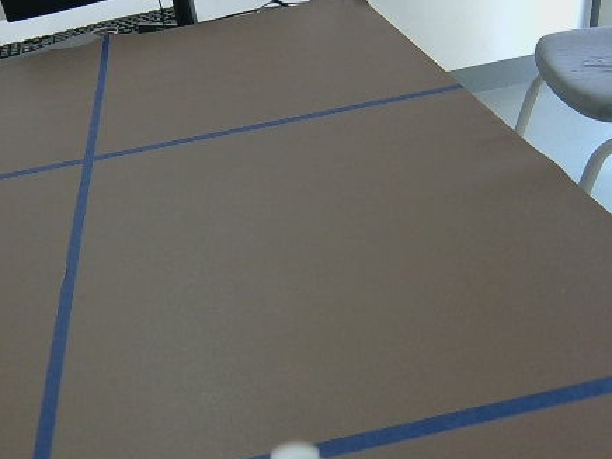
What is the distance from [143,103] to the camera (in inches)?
29.95

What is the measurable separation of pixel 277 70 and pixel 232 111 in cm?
11.7

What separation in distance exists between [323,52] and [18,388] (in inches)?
22.60

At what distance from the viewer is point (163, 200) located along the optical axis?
1.884 feet

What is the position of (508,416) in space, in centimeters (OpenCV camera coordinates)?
(10.8, 10.0, 36.1)

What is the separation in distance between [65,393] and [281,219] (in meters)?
0.216

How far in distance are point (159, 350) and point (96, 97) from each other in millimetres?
473

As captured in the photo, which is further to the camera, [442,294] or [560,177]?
[560,177]

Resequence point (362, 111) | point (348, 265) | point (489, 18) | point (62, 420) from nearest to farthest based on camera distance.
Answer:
point (62, 420), point (348, 265), point (362, 111), point (489, 18)

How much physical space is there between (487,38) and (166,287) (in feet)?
7.808

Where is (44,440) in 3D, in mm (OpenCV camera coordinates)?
(-152, 123, 372)

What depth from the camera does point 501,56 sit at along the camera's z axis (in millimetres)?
2624

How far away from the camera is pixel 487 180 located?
550 mm

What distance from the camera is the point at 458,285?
1.470ft

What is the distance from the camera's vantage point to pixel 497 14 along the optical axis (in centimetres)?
251.7

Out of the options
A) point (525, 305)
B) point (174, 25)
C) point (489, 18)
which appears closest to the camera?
point (525, 305)

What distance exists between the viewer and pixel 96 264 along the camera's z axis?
19.90 inches

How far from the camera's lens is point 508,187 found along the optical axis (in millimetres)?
537

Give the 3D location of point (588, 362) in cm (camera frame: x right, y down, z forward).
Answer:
(16.0, 7.5, 38.6)

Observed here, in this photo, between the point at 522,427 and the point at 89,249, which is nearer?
the point at 522,427

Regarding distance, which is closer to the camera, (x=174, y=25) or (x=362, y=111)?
(x=362, y=111)

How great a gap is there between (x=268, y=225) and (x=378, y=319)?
0.140m

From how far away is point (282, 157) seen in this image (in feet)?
2.015
